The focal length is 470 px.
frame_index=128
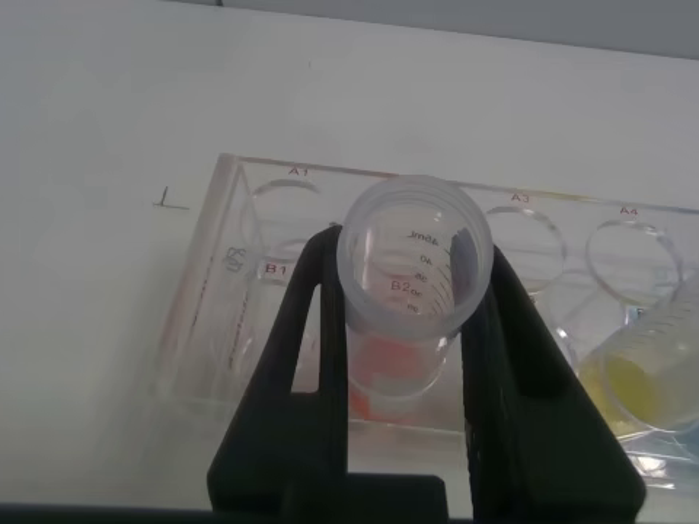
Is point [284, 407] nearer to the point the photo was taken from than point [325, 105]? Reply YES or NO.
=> YES
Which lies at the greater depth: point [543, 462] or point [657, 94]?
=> point [657, 94]
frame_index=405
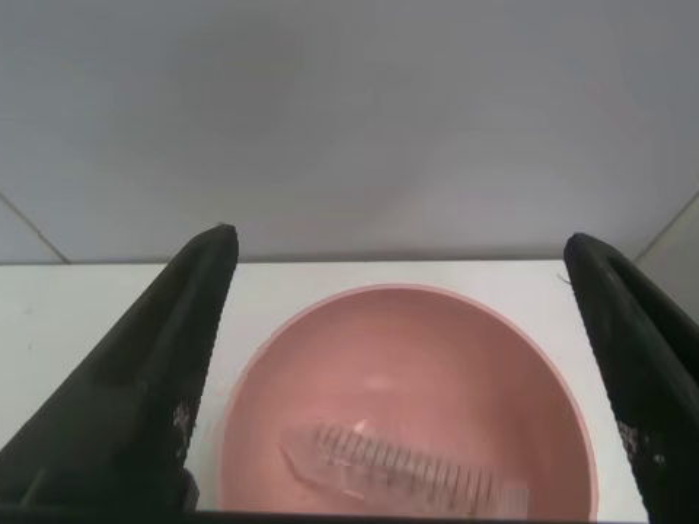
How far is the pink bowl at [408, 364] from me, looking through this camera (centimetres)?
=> around 24.9 centimeters
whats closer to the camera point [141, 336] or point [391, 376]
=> point [141, 336]
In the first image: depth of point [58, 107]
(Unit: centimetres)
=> around 26.1 centimeters
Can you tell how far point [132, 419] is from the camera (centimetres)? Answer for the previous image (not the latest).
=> around 18.5 centimeters
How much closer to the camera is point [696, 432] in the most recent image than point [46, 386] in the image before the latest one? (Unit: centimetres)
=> 11.9 centimeters
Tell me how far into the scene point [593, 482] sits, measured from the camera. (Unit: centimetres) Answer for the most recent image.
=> around 17.7 centimeters
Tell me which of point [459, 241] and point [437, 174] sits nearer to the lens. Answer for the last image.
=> point [437, 174]
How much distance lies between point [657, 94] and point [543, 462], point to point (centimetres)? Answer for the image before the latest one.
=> around 29.6 centimeters
